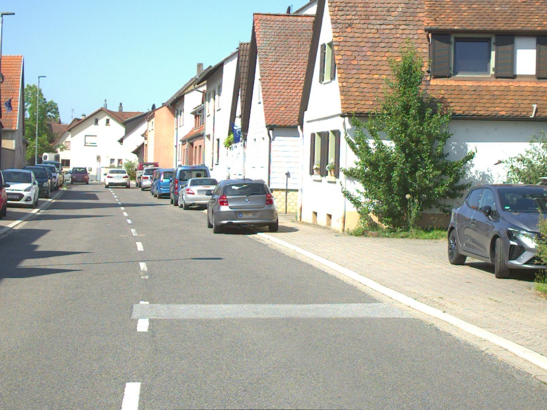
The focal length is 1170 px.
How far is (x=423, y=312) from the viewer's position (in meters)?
13.9

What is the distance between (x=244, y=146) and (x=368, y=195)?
26.6 metres

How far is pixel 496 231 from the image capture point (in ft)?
60.4

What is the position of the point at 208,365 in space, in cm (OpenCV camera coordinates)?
(-54, 133, 982)

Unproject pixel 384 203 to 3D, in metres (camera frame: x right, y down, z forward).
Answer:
(2.90, -0.05, 30.65)

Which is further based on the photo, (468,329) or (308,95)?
(308,95)

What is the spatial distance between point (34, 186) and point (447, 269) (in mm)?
29290

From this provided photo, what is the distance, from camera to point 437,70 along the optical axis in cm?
3137

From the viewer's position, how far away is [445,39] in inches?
1225

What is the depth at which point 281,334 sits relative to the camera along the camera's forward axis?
469 inches

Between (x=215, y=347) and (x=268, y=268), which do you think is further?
(x=268, y=268)

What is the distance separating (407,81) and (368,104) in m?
1.22

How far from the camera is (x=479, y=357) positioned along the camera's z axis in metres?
10.4

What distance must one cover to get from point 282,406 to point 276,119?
1424 inches

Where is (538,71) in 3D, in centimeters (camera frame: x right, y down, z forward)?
(699, -349, 3095)

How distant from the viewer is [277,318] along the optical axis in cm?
1328

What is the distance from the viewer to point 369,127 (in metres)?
30.4

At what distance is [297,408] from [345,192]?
2460 cm

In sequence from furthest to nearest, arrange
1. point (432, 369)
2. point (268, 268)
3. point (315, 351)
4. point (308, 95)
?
point (308, 95), point (268, 268), point (315, 351), point (432, 369)

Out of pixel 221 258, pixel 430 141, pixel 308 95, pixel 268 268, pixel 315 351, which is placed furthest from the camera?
pixel 308 95

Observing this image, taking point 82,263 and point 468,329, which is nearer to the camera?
point 468,329

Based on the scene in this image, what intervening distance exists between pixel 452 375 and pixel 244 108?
48528mm

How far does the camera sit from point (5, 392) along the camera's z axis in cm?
844
